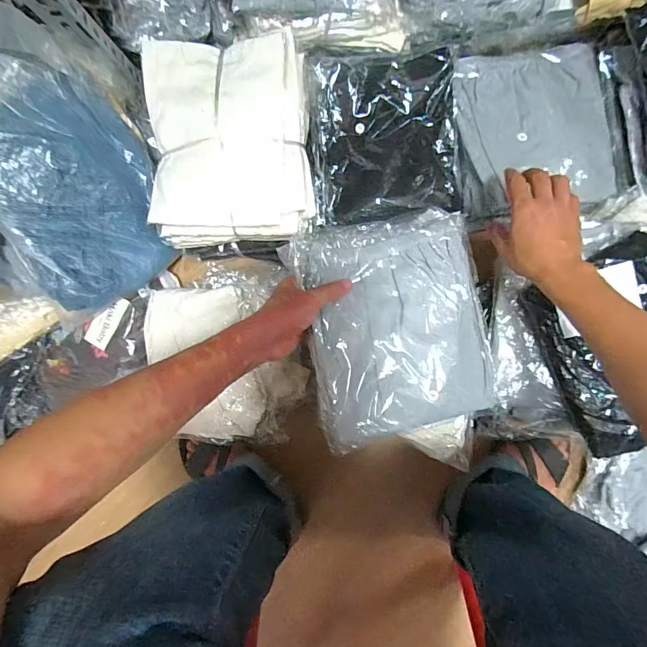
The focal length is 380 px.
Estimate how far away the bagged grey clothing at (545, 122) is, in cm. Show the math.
Endpoints: (562, 45), (583, 204)
True size ≈ 23.6 cm
Size in the image = √((583 − 562)² + (204 − 45)²) = 160 px
Depth = focal length × true size ÷ size in the image = 380 × 23.6 ÷ 160 = 56.0 cm
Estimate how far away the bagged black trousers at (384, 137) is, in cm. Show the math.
Endpoints: (377, 58), (377, 220)
True size ≈ 23.1 cm
Size in the image = 220 − 58 = 162 px
Depth = focal length × true size ÷ size in the image = 380 × 23.1 ÷ 162 = 54.2 cm
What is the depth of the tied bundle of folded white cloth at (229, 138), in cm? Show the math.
Endpoints: (240, 41), (238, 241)
True size ≈ 27.5 cm
Size in the image = √((240 − 238)² + (241 − 41)²) = 200 px
Depth = focal length × true size ÷ size in the image = 380 × 27.5 ÷ 200 = 52.2 cm
